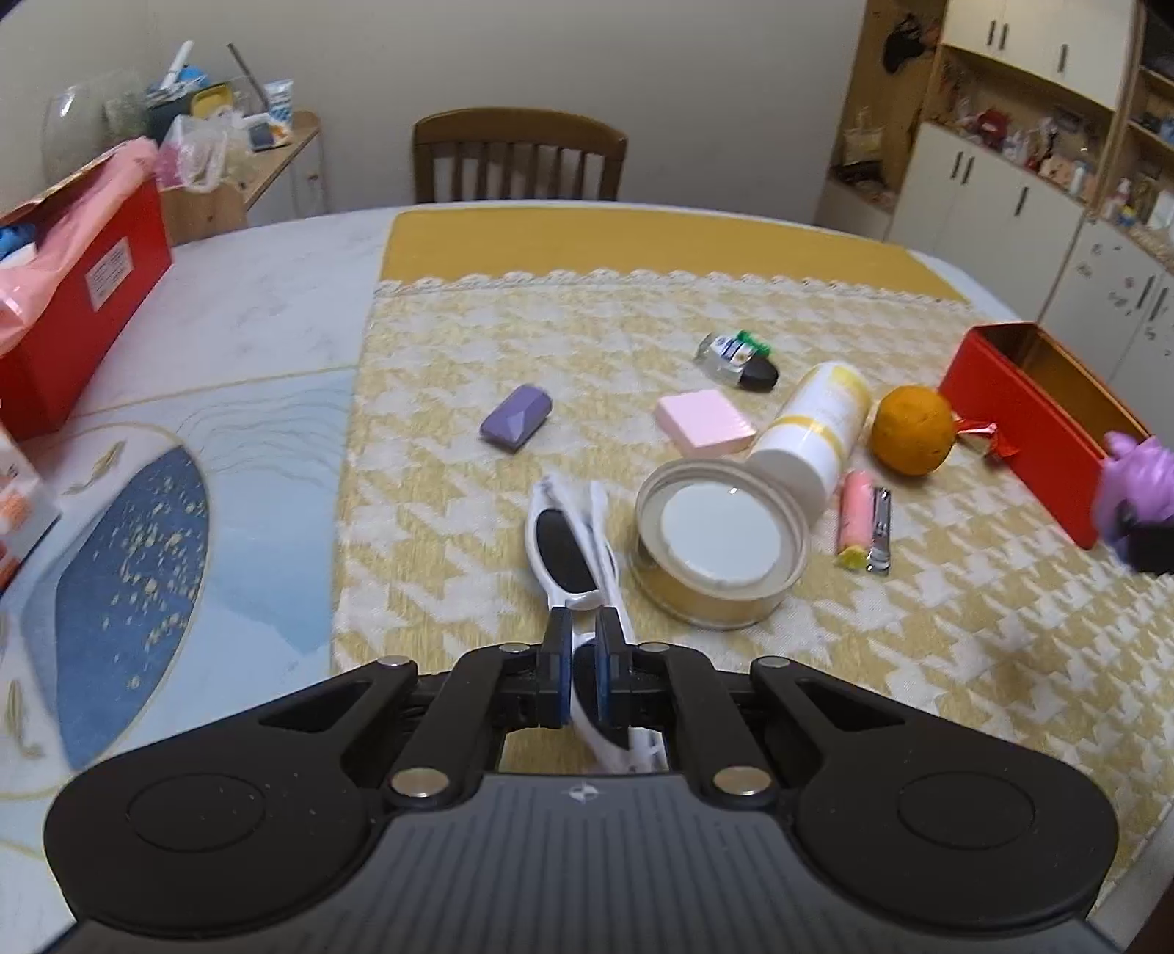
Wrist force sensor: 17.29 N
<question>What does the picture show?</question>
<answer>A black gripper reaches over a table with a patterned cloth holding white sunglasses, a round container, an orange fruit and other small items.</answer>
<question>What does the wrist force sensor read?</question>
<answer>The wrist force sensor reads 17.29 N.</answer>
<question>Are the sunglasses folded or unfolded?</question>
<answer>Folded</answer>
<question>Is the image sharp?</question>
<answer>It is a little soft and grainy, but the main objects are still clear.</answer>
<question>Taking depth into account, what's the distance between the chair seen at (518, 153) and the nail clipper seen at (881, 531)?</question>
<answer>108.9 centimetres</answer>
